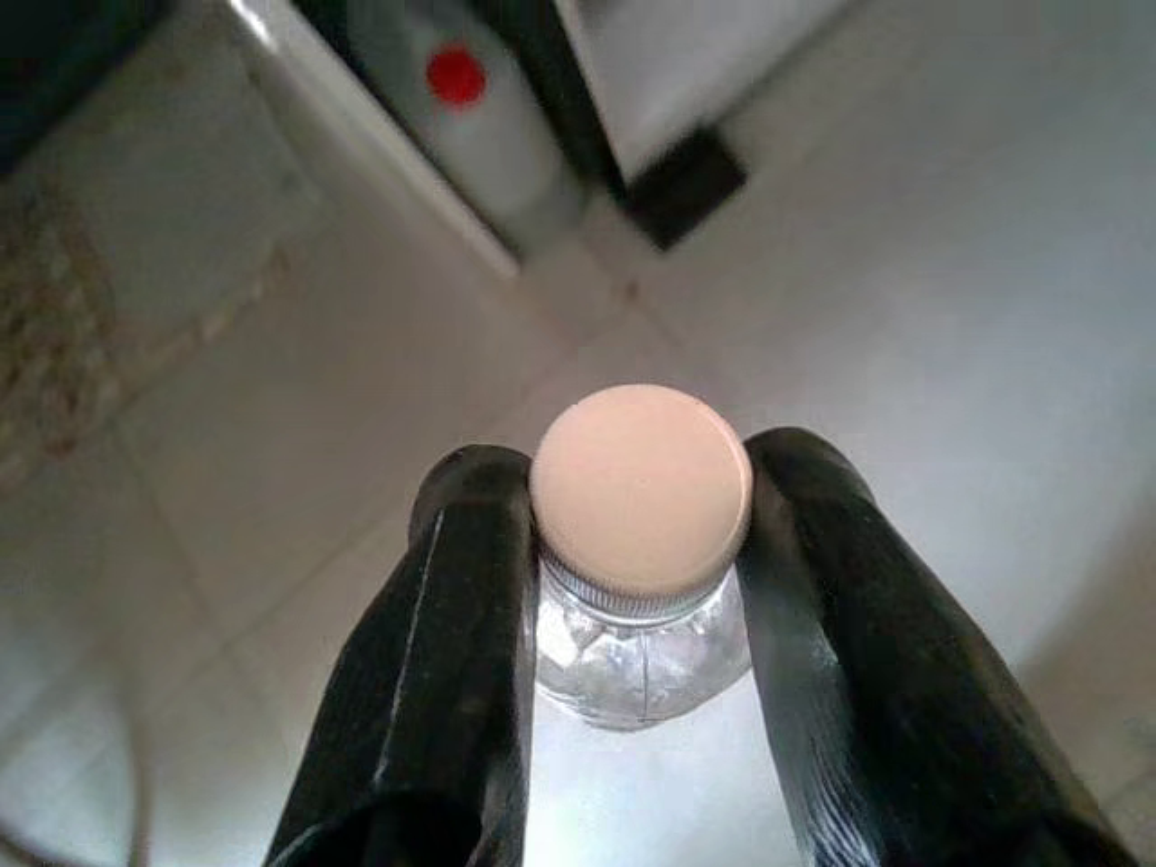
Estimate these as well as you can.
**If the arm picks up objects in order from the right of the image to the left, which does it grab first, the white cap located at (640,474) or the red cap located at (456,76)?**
the white cap

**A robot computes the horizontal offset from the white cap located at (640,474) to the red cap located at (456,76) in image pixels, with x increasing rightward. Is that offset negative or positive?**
negative

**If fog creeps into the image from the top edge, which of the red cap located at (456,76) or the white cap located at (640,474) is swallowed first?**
the red cap

